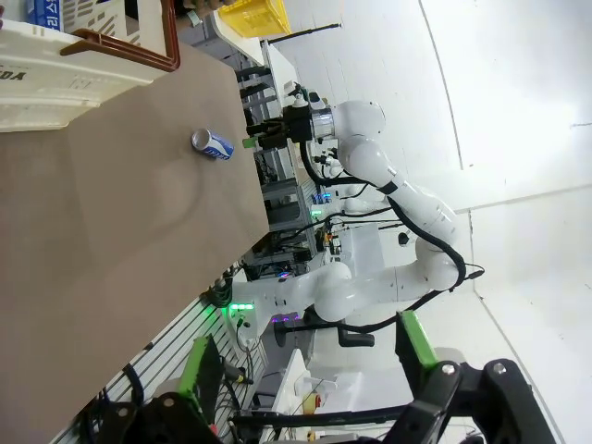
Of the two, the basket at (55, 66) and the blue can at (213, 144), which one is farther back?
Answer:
the blue can
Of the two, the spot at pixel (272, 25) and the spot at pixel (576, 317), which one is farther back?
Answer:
the spot at pixel (576, 317)
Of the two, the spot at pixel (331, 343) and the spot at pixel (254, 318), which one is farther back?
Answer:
the spot at pixel (331, 343)
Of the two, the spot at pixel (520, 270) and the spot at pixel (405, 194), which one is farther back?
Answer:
the spot at pixel (520, 270)
